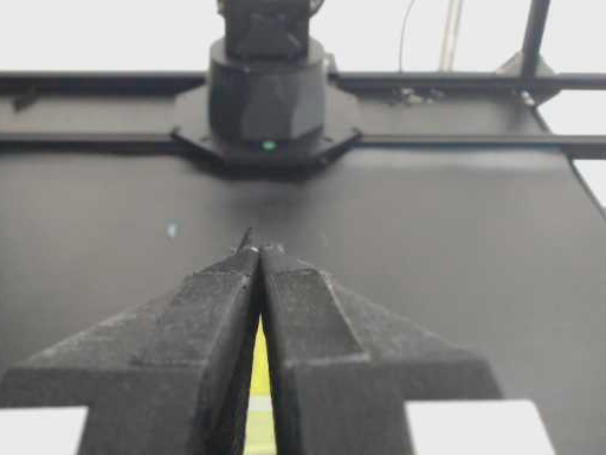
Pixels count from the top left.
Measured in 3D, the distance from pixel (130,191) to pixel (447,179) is 33 centimeters.
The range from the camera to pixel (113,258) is 65 centimeters.
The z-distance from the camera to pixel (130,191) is 75 centimeters.
